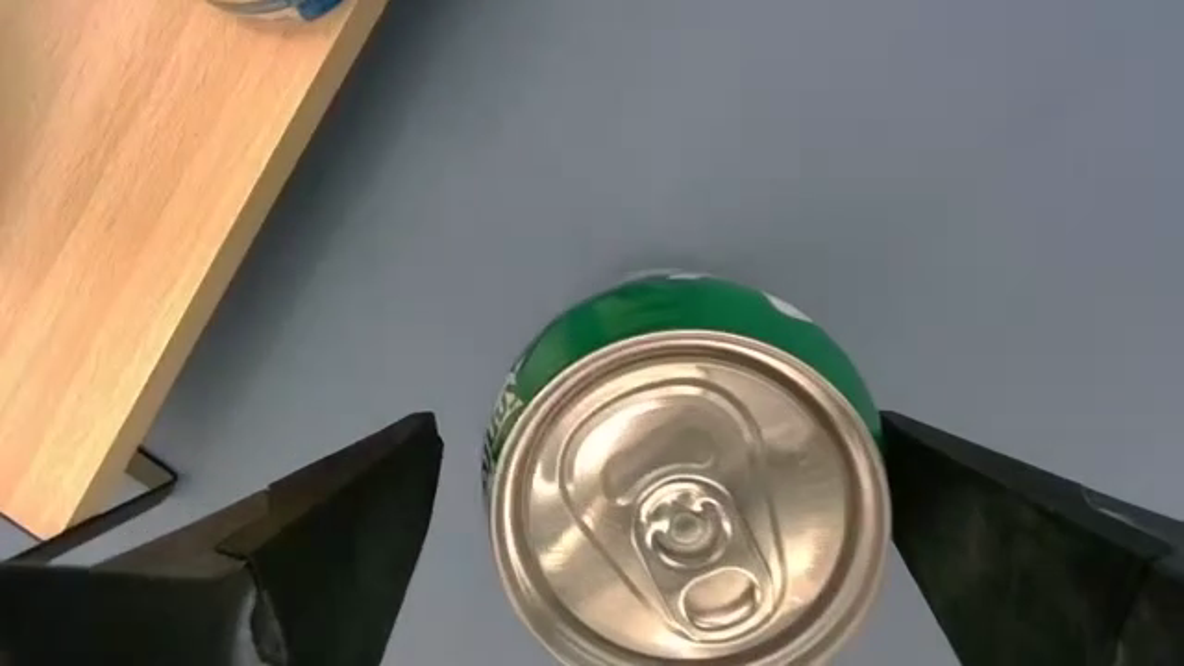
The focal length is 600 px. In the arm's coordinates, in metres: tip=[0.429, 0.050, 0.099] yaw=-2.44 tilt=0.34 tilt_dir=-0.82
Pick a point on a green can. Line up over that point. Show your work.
Green can: pixel (689, 485)
Going straight down, the gripper lands at: (652, 443)
Offset right in the picture ≈ 0.003 m
Offset up in the picture ≈ -0.001 m
Picture right, in the arm's axes = (cos(yaw), sin(yaw)) = (cos(-2.44), sin(-2.44)) = (-0.764, -0.645)
Picture up, in the arm's axes = (-sin(yaw), cos(yaw)) = (0.645, -0.764)
Move = offset right × picture right + offset up × picture up = 0.003 × (-0.764, -0.645) + (-0.001) × (0.645, -0.764) = (-0.003, -0.001) m
New position = tip + move = (0.429, 0.050) + (-0.003, -0.001) = (0.426, 0.049) m
Distance to move = √((-0.003)² + (-0.001)²) = 0.003 m
Lined up to begin with (within 0.02 m)? 0.003 < 0.02, so yes
